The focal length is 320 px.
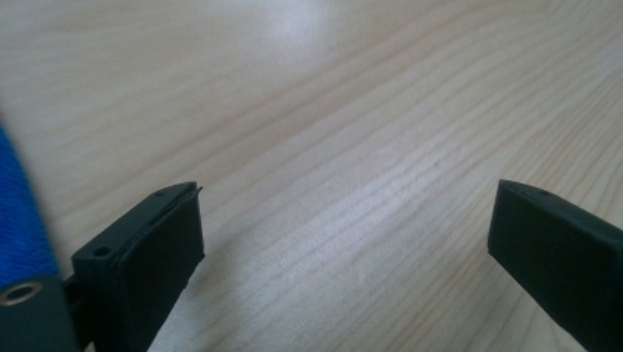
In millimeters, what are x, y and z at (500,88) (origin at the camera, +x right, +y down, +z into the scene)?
(97, -45, 163)

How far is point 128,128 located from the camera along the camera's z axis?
145 millimetres

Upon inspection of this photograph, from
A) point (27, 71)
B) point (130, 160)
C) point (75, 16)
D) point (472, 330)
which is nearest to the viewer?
point (472, 330)

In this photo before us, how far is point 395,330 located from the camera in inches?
4.15

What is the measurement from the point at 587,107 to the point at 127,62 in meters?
0.236

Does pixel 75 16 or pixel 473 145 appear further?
pixel 75 16

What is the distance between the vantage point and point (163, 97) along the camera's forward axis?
15.5 centimetres

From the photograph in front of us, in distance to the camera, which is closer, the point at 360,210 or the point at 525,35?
the point at 360,210

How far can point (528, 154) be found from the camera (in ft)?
0.468

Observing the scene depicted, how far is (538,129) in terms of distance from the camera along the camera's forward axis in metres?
0.150

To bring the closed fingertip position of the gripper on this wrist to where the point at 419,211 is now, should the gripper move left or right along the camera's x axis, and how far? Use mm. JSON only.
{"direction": "right", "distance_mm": 33}

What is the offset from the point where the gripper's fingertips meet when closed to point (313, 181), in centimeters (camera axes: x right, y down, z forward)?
(-0.9, -0.5, 2.0)

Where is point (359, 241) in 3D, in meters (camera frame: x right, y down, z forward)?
(0.018, 0.025, 0.121)

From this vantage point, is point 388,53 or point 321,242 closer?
point 321,242

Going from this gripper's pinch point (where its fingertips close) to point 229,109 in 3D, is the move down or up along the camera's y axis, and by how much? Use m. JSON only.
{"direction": "up", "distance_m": 0.039}

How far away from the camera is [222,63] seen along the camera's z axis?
16.8 cm

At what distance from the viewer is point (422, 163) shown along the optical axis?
0.139 metres

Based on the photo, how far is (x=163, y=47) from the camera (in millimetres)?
173

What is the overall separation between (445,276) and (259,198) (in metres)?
0.076

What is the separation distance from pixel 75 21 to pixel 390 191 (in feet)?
0.661

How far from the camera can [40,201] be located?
0.125 meters

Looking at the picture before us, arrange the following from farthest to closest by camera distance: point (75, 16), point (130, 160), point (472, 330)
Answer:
point (75, 16) → point (130, 160) → point (472, 330)

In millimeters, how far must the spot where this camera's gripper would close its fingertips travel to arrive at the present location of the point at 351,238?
19

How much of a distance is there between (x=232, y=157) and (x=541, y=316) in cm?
13.0

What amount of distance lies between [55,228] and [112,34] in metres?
0.116

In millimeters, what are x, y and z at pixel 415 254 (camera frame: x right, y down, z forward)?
(38, 29, 119)

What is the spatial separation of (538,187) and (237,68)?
0.151 metres
